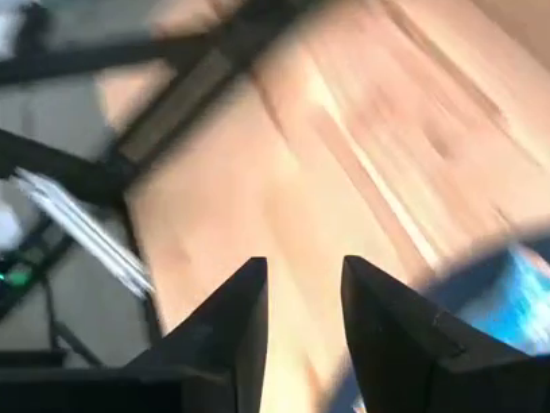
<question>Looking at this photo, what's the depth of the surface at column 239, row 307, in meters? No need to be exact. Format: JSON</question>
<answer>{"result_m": 0.08}</answer>
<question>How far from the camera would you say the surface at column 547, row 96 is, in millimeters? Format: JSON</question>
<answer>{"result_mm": 252}</answer>
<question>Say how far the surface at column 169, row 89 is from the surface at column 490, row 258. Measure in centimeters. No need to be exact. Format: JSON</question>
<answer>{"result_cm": 33}</answer>
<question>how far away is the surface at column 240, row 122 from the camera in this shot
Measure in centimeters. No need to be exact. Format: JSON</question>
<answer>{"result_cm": 39}</answer>
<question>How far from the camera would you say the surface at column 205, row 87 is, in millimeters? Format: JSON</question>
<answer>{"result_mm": 407}</answer>
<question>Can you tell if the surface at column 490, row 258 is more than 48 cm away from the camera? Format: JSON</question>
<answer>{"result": false}</answer>
